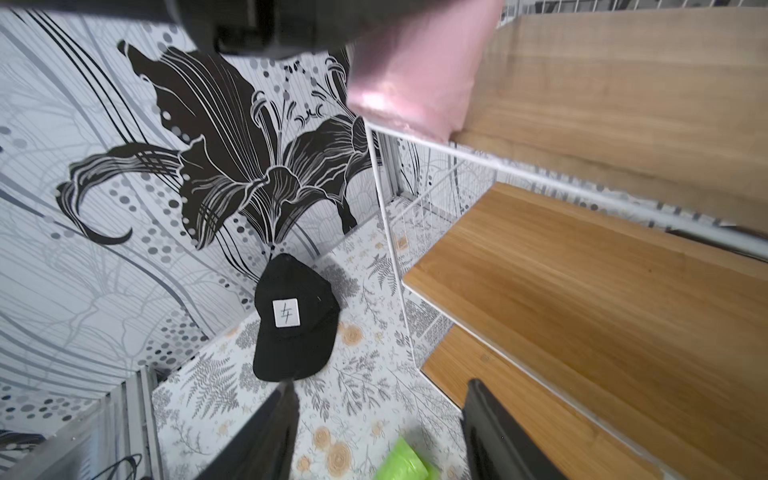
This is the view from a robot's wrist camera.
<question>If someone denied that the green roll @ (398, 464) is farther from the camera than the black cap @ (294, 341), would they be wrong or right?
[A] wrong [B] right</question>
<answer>B</answer>
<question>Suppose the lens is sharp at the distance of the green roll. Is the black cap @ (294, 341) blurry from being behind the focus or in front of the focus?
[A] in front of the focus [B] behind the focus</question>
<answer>B</answer>
